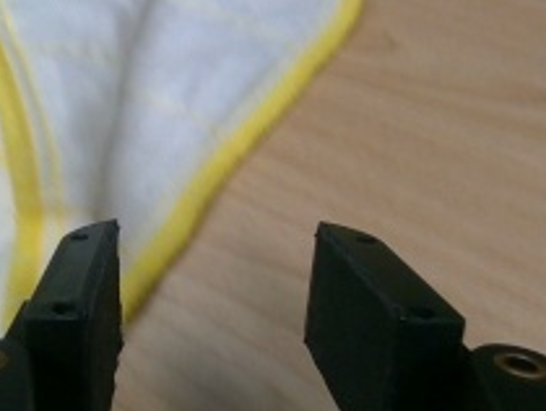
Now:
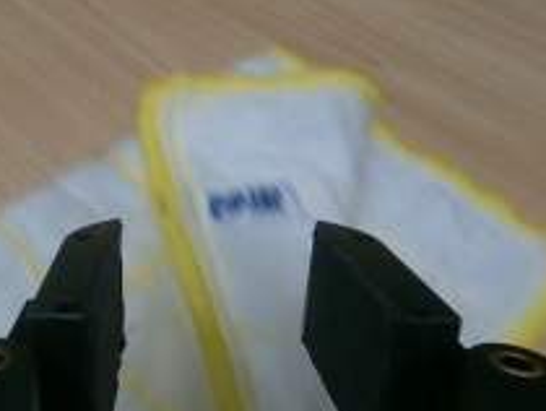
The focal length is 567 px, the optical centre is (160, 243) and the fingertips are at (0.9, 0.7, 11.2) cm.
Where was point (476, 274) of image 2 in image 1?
[272, 15]
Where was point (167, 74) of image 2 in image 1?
out of view
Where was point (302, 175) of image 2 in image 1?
out of view
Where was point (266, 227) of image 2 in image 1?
out of view
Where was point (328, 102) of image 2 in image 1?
out of view
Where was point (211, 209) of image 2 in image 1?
out of view
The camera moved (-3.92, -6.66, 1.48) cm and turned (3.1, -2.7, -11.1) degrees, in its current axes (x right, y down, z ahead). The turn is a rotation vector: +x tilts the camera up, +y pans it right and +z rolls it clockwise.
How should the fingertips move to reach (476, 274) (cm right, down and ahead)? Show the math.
Match in image 1: (272, 15)
Lens distortion: small
With the camera's turn undone = (272, 15) rotated by (-3.1, 2.7, 11.1) degrees = (336, 75)
Parallax in y = 75 - 274 = -199 px
Pixels from centre = 75 - 243 = -168 px
Depth = (focal length × move down - pixels from centre × move ahead) / parallax = (567 × (-6.66) - (-168) × 1.48) / (-199) = (-3776.22 - (-248.64)) / (-199) = -3527.58 / (-199) = 17.7 cm
Right of the camera = (x - centre x) × depth / focal length = (476 - 160) × 17.7 / 567 = 9.9 cm
Down from the camera = (y - centre y) × depth / focal length = (274 - 243) × 17.7 / 567 = 1.0 cm
Offset = (right, down, depth) - fingertips = (9.9, 1.0, 17.7) - (0.9, 0.7, 11.2) = (9.0, 0.3, 6.5) cm
Between the fingers? no
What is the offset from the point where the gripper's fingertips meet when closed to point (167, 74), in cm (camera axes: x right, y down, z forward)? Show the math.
Match in image 1: out of view, so can't triangulate
Depth ≈ 22.7 cm
Right of the camera = (x - centre x) × depth / focal length = (167 - 160) × 22.7 / 567 = 0.3 cm
Down from the camera = (y - centre y) × depth / focal length = (74 - 243) × 22.7 / 567 = -6.8 cm
Offset = (right, down, depth) - fingertips = (0.3, -6.8, 22.7) - (0.9, 0.7, 11.2) = (-0.6, -7.5, 11.5) cm
Between the fingers? no
